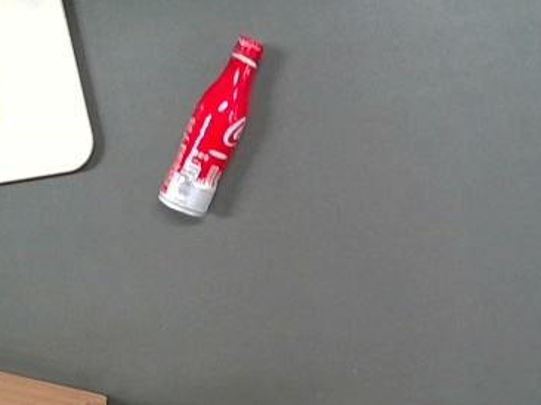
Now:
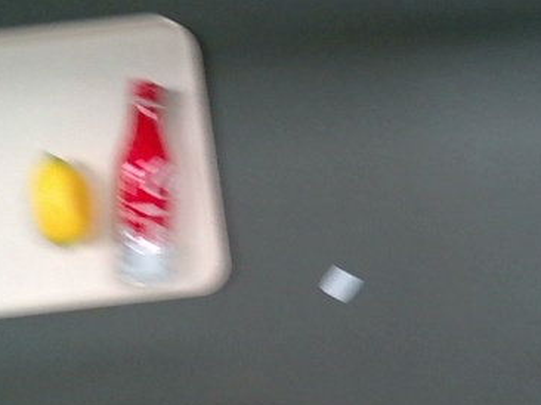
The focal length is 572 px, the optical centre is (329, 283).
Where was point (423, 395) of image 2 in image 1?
[308, 263]
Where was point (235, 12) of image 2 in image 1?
out of view
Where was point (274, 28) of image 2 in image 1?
out of view
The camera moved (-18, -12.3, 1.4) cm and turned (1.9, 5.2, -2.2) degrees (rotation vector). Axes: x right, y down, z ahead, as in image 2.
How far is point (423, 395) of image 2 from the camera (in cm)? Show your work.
In image 1: (308, 263)
Lens distortion: small
Corrected for the turn = (308, 263) rotated by (-1.9, -5.2, 2.2) degrees = (256, 280)
Disparity in x = 256 − 423 = -167 px
Pixels from centre = 256 − 329 = -73 px
Depth = (focal length × move right − pixels from centre × move ahead) ÷ disparity = (572 × (-18) − (-73) × 1.4) ÷ (-167) = (-10296 − (-102.2)) ÷ (-167) = -10193.8 ÷ (-167) = 61.0 cm
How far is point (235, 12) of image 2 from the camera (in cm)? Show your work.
In image 1: out of view, so can't triangulate
Depth by eye ≈ 54.5 cm
